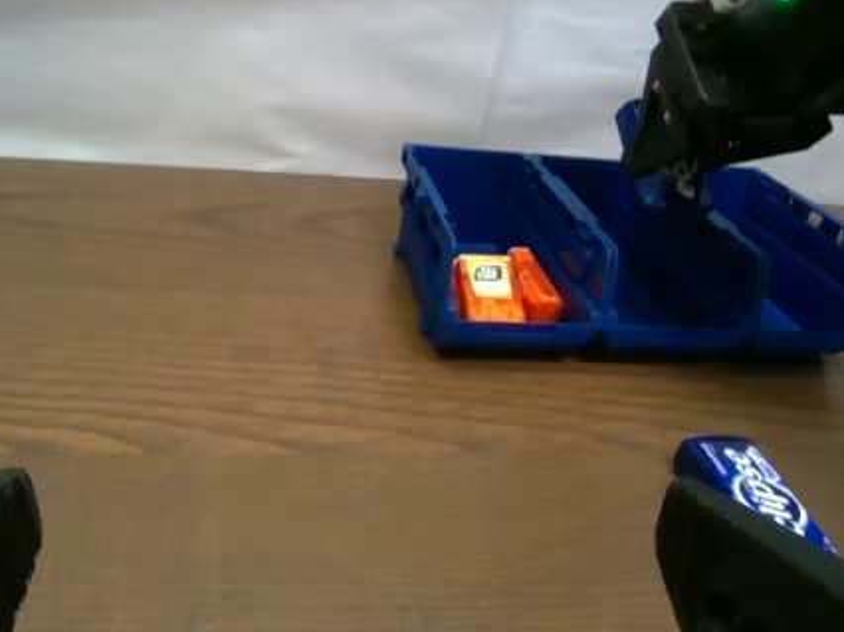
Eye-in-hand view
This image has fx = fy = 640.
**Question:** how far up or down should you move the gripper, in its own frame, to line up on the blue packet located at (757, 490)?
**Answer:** Down: 0.147 metres.

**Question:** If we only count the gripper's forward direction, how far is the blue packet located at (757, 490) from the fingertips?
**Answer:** 0.163 metres.

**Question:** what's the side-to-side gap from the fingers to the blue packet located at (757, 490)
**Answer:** Right: 0.187 metres.

